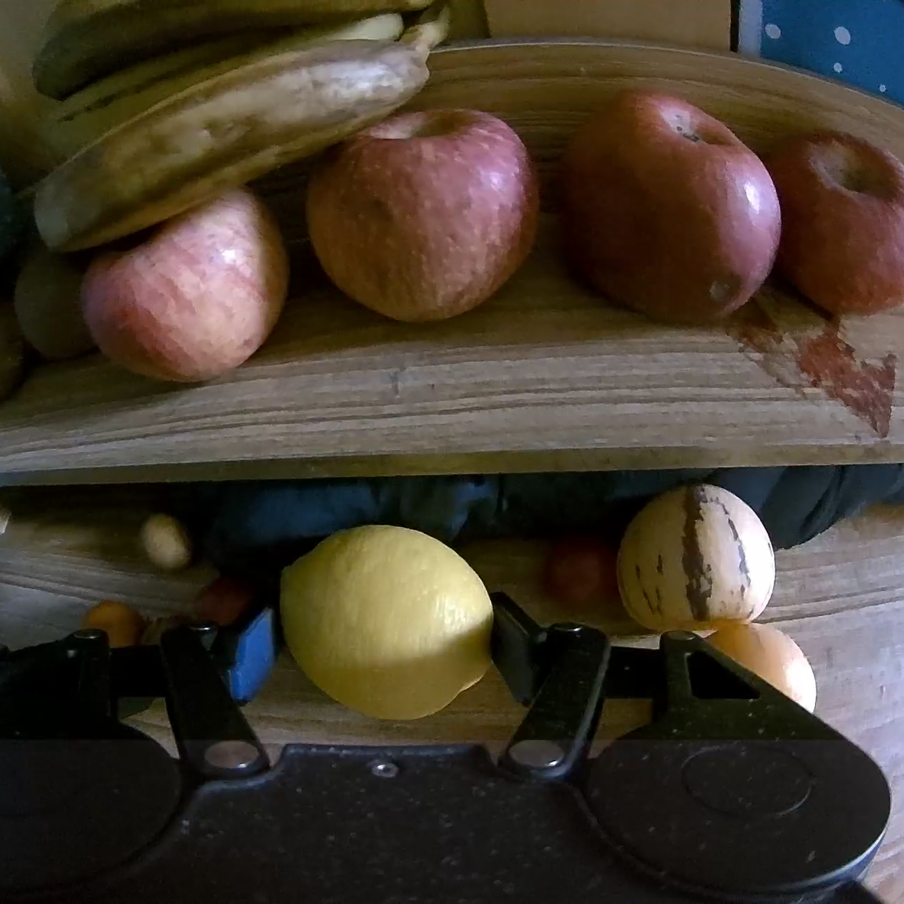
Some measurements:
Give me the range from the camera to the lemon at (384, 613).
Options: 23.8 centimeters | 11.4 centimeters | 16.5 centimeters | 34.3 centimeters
11.4 centimeters
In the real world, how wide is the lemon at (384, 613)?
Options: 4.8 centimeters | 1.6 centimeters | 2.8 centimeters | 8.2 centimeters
4.8 centimeters
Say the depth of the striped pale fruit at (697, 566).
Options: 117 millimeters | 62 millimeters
117 millimeters
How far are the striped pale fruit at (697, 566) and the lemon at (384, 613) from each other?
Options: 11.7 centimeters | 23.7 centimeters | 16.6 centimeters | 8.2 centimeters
8.2 centimeters
